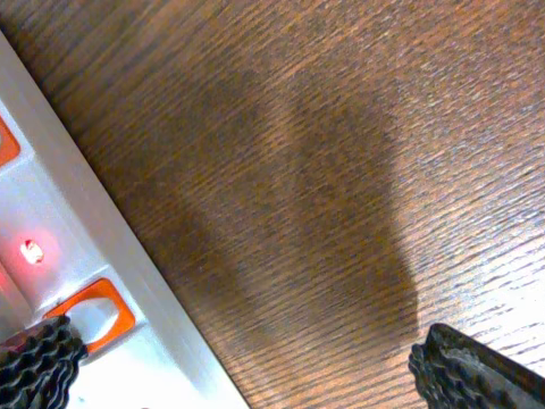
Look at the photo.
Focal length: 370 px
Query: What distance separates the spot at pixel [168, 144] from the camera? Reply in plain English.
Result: The depth is 10.6 centimeters.
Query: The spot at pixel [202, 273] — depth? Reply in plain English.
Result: 11.4 centimeters, roughly.
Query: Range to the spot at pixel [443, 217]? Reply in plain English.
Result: About 9.7 centimeters.
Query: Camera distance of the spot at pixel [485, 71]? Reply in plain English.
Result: The camera is 8.8 centimeters from the spot at pixel [485, 71].
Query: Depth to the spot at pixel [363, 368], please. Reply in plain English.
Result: Depth: 11.1 centimeters.
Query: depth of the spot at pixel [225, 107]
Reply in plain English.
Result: Its depth is about 10.1 centimeters.
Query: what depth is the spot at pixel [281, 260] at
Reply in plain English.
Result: Around 10.8 centimeters.
